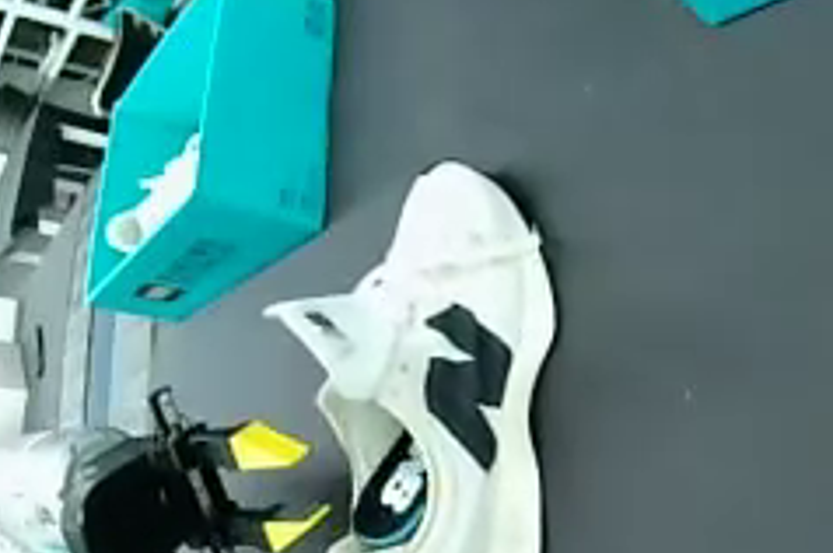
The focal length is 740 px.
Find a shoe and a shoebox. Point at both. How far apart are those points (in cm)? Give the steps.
Shoe: at (435, 348), depth ≈ 43.2 cm
Shoebox: at (232, 78), depth ≈ 63.6 cm
Offset across the image ≈ 33.7 cm
Depth offset = 63.6 - 43.2 = 20.4 cm
Distance = √(offset across the image² + depth offset²) = √(33.7² + 20.4²) = 39.4 cm
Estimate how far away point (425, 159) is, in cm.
58.4
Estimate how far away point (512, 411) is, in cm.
45.5
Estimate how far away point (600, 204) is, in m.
0.446
